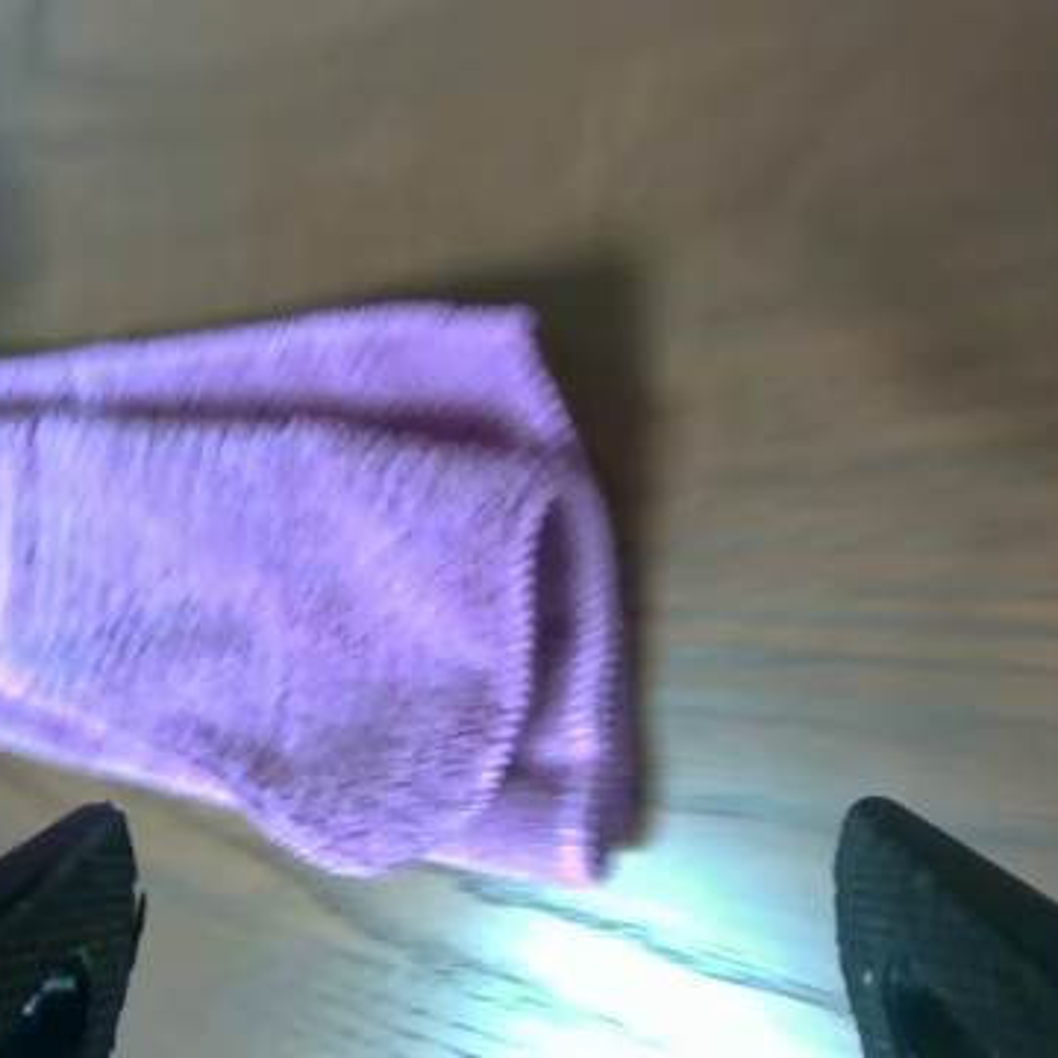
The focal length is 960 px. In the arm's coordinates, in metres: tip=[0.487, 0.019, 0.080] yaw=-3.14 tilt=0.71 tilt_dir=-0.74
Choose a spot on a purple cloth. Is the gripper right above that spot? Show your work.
Purple cloth: at (236, 542)
Where the gripper would land: (745, 732)
Error right in the image ~ -0.123 m
Error up in the image ~ 0.034 m
Image right, in the arm's axes = (cos(yaw), sin(yaw)) = (cos(-3.14), sin(-3.14)) = (-1.000, -0.002)
Image up, in the arm's axes = (-sin(yaw), cos(yaw)) = (0.002, -1.000)
Move = error right * image right + error up * image up = -0.123 * (-1.000, -0.002) + 0.034 * (0.002, -1.000) = (0.123, -0.034) m
New position = tip + move = (0.487, 0.019) + (0.123, -0.034) = (0.610, -0.015) m
Distance to move = sqrt(0.123**2 + (-0.034)**2) = 0.128 m
Lined up (within 0.02 m)? 0.128 >= 0.02, so no
